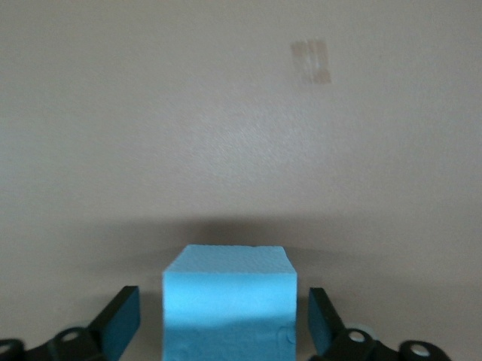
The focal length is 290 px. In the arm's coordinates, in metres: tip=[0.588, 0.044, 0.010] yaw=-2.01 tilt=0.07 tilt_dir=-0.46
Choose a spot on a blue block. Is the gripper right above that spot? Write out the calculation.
Blue block: at (227, 304)
Spot straight below the gripper: (225, 293)
Error right in the image ≈ 0.003 m
Error up in the image ≈ 0.014 m, ignoring height (the point only appears below the landing spot because of the viewpoint)
Image right, in the arm's axes = (cos(yaw), sin(yaw)) = (cos(-2.01), sin(-2.01)) = (-0.425, -0.905)
Image up, in the arm's axes = (-sin(yaw), cos(yaw)) = (0.905, -0.425)
Move = error right × image right + error up × image up = 0.003 × (-0.425, -0.905) + 0.014 × (0.905, -0.425) = (0.011, -0.009) m
New position = tip + move = (0.588, 0.044) + (0.011, -0.009) = (0.599, 0.035) m
Length of the move = √(0.011² + (-0.009)²) = 0.014 m
Lined up (within 0.02 m)? 0.014 < 0.02, so yes
